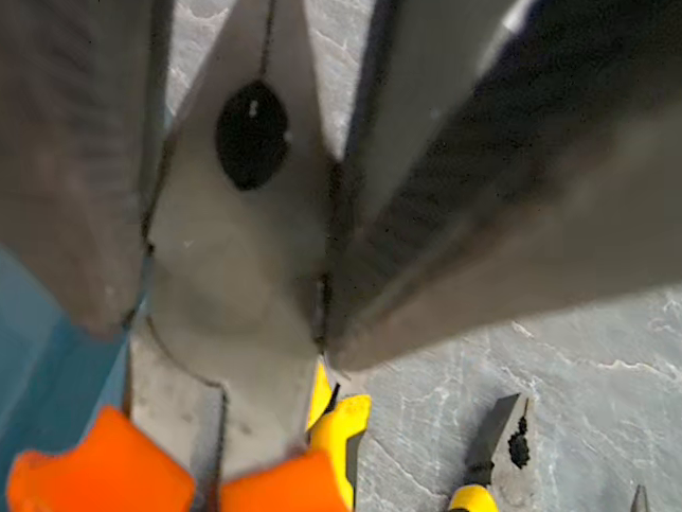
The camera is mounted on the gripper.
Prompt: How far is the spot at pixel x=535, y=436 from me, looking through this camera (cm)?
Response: around 36.8 cm

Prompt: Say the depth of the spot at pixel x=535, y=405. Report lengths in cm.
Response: around 38.1 cm

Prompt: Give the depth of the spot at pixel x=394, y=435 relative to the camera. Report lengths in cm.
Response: around 31.9 cm

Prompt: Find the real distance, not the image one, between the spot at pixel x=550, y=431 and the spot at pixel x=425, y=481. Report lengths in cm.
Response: around 8.6 cm

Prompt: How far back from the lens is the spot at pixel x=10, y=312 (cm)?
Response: around 22.3 cm

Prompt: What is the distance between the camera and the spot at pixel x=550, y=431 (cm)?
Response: around 38.1 cm

